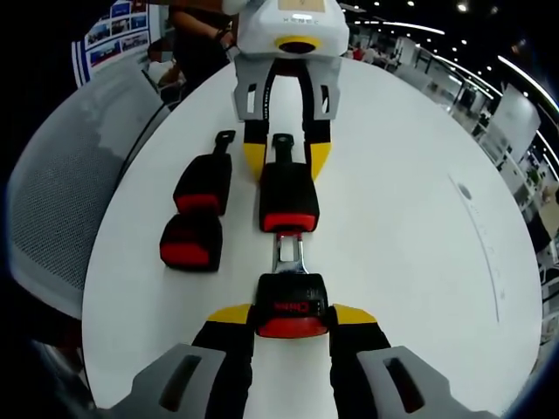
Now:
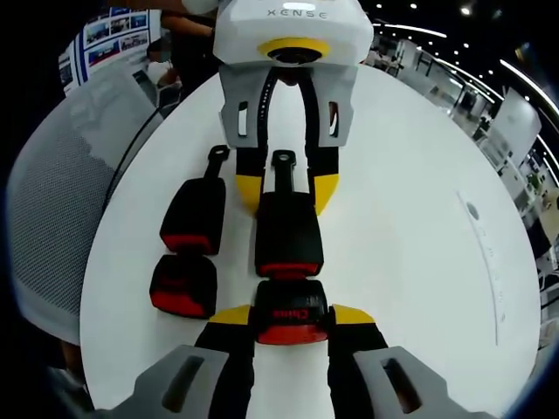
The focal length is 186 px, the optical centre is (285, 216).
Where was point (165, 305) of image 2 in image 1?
[173, 257]
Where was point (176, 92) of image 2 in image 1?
[177, 90]
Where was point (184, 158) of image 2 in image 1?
[193, 142]
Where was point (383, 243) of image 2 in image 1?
[376, 210]
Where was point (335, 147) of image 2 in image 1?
[327, 120]
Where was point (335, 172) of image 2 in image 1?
[328, 141]
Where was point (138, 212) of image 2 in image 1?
[149, 188]
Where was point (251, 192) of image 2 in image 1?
[255, 160]
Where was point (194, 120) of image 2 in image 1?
[200, 111]
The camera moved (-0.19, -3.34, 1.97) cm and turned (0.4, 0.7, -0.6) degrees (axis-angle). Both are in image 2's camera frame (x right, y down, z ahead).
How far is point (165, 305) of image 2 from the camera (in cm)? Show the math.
Match in image 1: (173, 257)
Lens distortion: too large to triangulate
Depth: about 10.9 cm
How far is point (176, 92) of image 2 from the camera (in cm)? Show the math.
Match in image 1: (177, 90)
Lens distortion: too large to triangulate
Depth: about 117.6 cm
